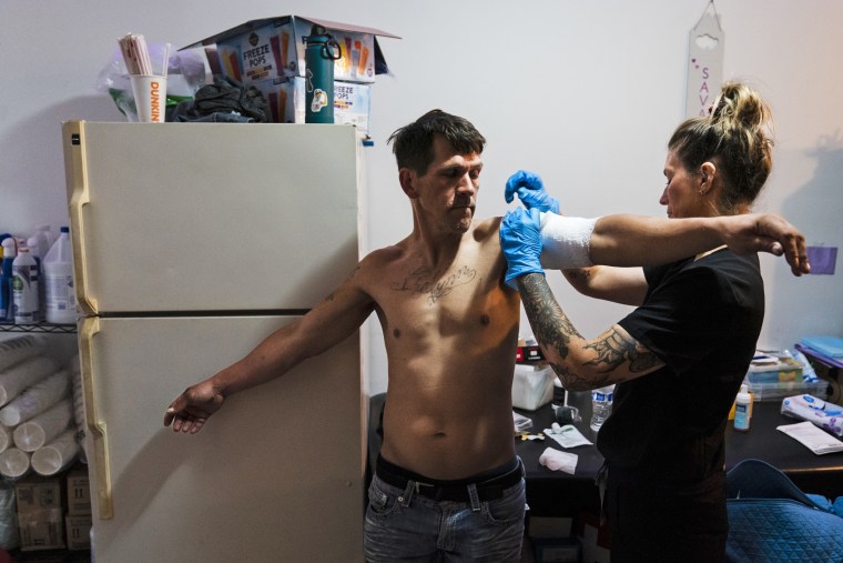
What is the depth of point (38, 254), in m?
2.096
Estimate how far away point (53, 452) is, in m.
1.957
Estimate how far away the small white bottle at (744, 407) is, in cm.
215.0
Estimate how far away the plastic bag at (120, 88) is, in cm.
190.4
